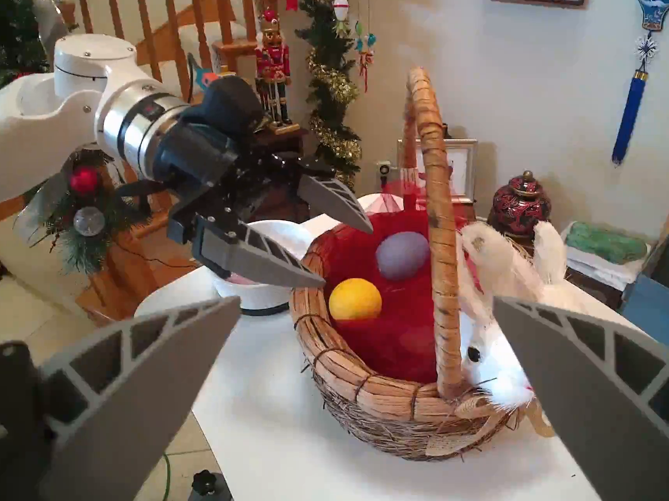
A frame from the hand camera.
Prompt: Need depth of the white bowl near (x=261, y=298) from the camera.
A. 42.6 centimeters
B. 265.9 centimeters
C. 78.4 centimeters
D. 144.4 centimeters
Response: A. 42.6 centimeters

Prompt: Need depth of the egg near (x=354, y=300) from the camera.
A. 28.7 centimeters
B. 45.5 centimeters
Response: A. 28.7 centimeters

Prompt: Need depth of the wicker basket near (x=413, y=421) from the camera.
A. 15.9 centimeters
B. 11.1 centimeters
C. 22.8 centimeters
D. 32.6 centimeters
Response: C. 22.8 centimeters

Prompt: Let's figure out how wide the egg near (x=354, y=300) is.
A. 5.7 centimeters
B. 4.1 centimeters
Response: B. 4.1 centimeters

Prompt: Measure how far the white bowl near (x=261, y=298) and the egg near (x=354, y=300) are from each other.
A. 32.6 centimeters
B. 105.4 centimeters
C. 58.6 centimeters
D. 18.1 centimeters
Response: D. 18.1 centimeters

